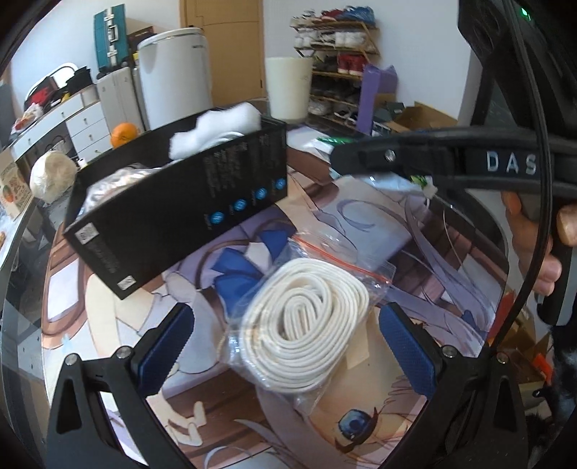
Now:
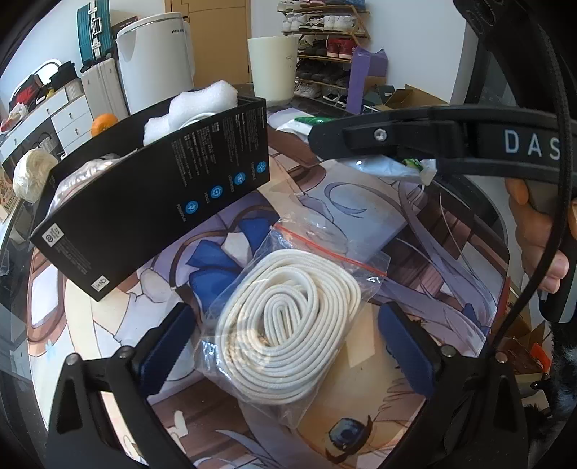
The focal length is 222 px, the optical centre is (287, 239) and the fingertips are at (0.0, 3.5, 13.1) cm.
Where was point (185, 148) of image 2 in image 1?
[215, 164]
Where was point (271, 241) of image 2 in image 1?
[289, 251]
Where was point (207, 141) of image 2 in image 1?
[234, 159]
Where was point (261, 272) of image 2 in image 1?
[282, 277]
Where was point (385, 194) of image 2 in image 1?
[392, 211]
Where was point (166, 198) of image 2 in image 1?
[194, 208]
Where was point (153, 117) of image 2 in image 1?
[179, 131]
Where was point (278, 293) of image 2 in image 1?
[297, 295]
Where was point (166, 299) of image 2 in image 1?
[191, 300]
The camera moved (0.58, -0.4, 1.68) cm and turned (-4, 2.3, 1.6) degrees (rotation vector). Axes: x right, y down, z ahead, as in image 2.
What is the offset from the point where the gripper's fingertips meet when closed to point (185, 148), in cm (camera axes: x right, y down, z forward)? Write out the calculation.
Match in image 1: (215, 164)
Lens distortion: too large to triangulate
Depth ~ 11.3 cm
Right of the camera ~ -6.0 cm
Down from the camera ~ -5.4 cm
Offset = (right, down, depth) - fingertips = (-6.0, -5.4, 11.3) - (0.0, 3.5, 13.1) = (-6.0, -8.9, -1.8) cm
Is that point where the fingertips would close? no
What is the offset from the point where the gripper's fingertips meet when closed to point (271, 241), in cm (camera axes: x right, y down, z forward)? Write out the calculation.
Match in image 1: (289, 251)
Lens distortion: small
Corrected for the turn = (289, 251) rotated by (4, -2.3, -1.6) degrees = (280, 236)
Parallax in x = 280 - 271 = 9 px, too small to triangulate
Depth ~ 14.6 cm
Right of the camera = (x - centre x) * depth / focal length = (271 - 287) * 14.6 / 222 = -1.1 cm
Down from the camera = (y - centre y) * depth / focal length = (241 - 239) * 14.6 / 222 = 0.1 cm
Offset = (right, down, depth) - fingertips = (-1.1, 0.1, 14.6) - (0.0, 3.5, 13.1) = (-1.1, -3.4, 1.5) cm
Is that point where the fingertips would close? no
